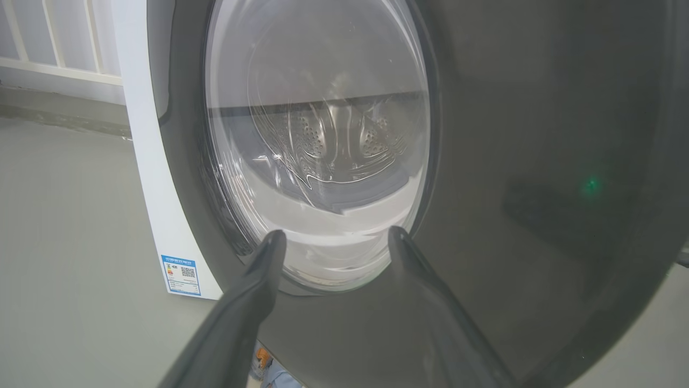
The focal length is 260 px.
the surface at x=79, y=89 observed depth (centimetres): 122.1
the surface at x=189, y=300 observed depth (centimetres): 58.3
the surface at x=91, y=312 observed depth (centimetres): 51.5
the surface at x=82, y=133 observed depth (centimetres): 113.3
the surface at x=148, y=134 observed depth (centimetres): 38.1
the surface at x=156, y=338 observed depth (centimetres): 50.5
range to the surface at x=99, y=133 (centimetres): 115.1
